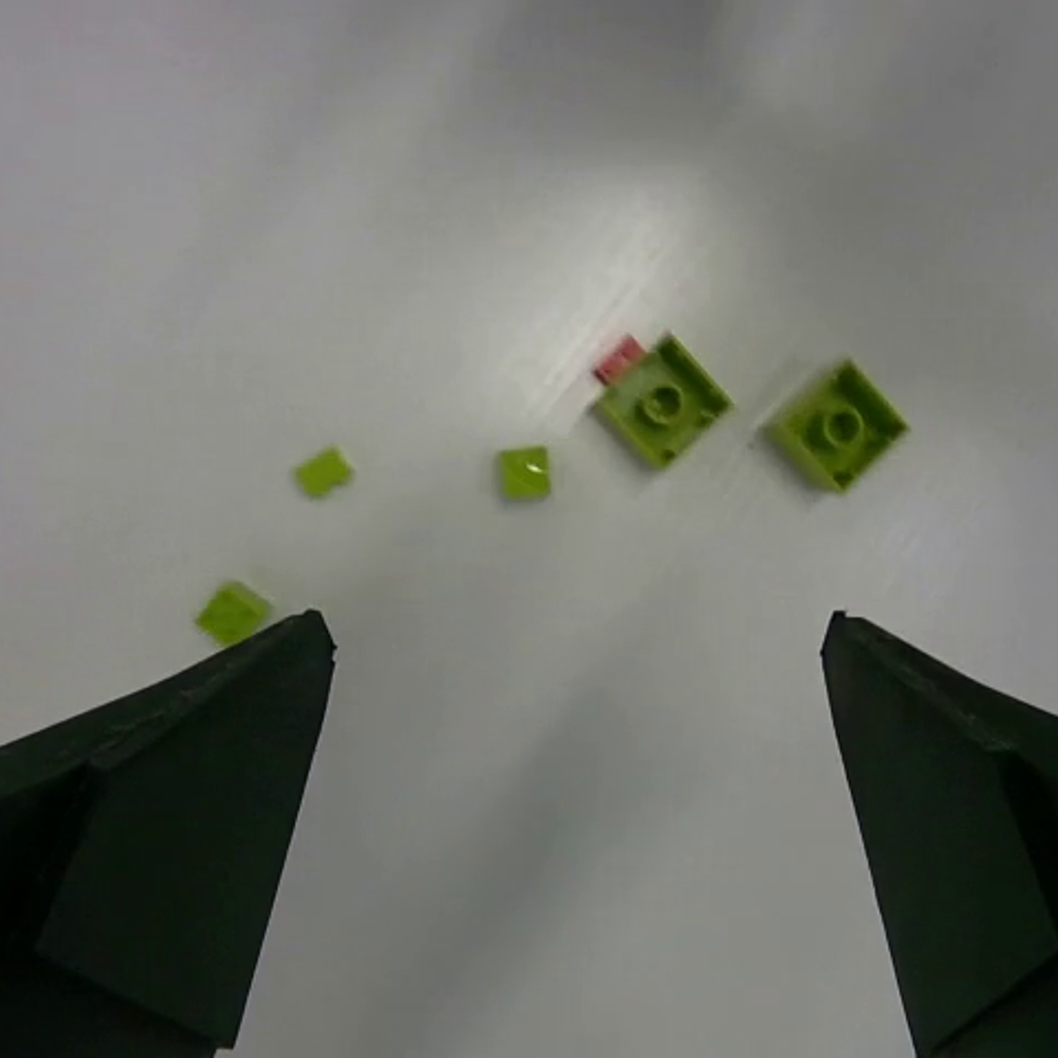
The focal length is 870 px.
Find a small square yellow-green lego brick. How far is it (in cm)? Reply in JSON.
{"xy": [234, 611], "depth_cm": 27.5}
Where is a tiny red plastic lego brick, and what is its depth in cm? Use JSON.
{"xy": [627, 353], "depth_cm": 28.8}
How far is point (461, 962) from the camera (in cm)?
30.1
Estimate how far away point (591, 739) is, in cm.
29.9
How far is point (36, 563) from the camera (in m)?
0.276
